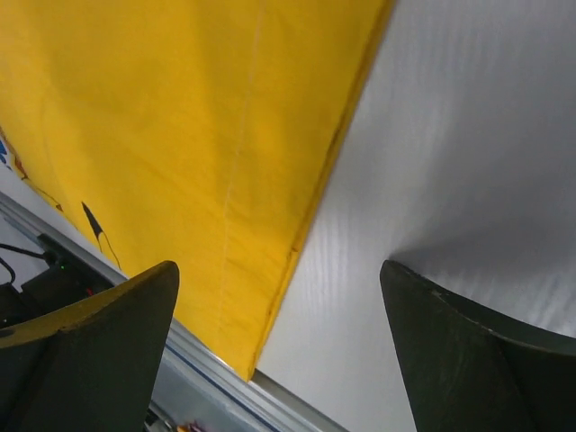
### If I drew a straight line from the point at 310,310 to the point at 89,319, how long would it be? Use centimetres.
Just about 13.3 cm.

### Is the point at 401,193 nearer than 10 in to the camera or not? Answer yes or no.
yes

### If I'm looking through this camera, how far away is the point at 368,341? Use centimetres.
Depth: 18.2 cm.

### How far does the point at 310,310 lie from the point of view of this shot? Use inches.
Maybe 7.8 in.

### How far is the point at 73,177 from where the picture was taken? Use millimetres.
Estimated at 314 mm.

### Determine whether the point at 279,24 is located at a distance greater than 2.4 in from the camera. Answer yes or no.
yes

